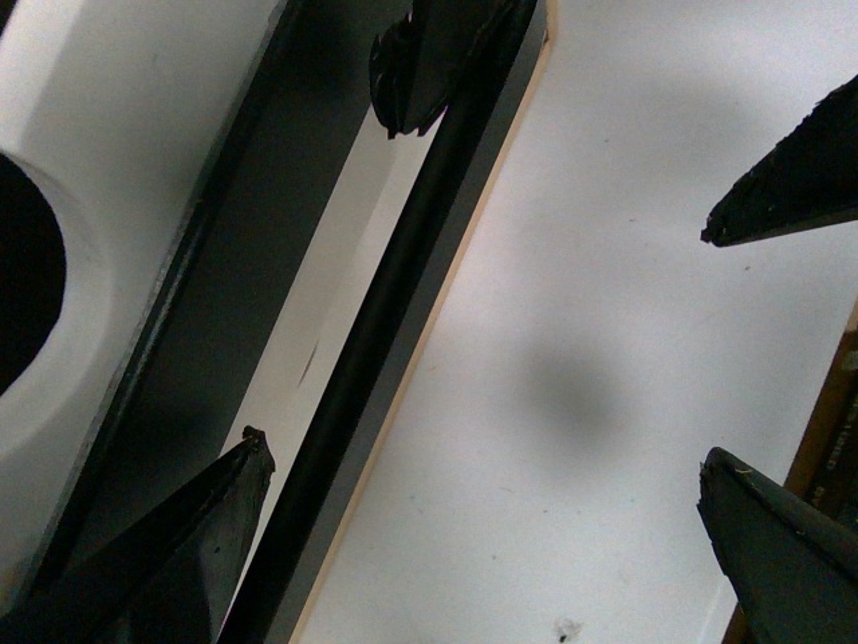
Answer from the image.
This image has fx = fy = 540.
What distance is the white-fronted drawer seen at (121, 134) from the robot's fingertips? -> 76 millimeters
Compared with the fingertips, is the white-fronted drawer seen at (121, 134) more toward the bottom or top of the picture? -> top
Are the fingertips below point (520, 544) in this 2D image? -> no
